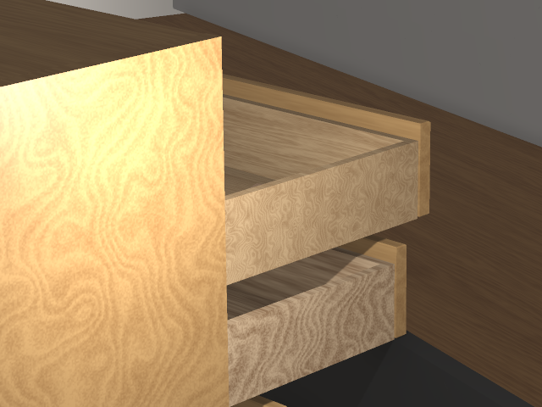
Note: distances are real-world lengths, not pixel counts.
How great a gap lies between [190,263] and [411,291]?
2734 millimetres

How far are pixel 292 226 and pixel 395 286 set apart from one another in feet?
0.452

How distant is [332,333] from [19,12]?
1.125 ft

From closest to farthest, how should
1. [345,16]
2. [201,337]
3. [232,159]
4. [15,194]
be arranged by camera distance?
[15,194]
[201,337]
[232,159]
[345,16]

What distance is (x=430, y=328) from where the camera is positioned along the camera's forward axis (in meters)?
3.833

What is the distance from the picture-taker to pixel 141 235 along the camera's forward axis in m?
1.291

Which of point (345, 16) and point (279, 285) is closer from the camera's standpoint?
point (279, 285)

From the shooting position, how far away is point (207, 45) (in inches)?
51.13

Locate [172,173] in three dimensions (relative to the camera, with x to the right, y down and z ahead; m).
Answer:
(-0.066, -0.020, 1.299)

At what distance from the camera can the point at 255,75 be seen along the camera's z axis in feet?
19.176

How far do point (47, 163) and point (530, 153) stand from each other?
386.6 centimetres

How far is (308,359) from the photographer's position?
1477 millimetres

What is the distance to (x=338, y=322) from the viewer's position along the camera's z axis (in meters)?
1.494

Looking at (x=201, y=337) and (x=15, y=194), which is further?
(x=201, y=337)

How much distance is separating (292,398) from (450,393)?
10.68 inches

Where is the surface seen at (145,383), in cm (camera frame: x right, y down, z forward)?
(-8.6, 12.2, 132.2)

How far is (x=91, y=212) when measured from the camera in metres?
1.254

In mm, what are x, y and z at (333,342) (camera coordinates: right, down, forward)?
(48, 107, 1494)

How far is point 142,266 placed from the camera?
129.8cm

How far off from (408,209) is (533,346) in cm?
226.2

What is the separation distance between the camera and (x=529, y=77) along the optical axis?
5.054m

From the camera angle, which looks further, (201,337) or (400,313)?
(400,313)

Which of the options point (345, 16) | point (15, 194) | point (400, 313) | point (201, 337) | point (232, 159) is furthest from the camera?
point (345, 16)
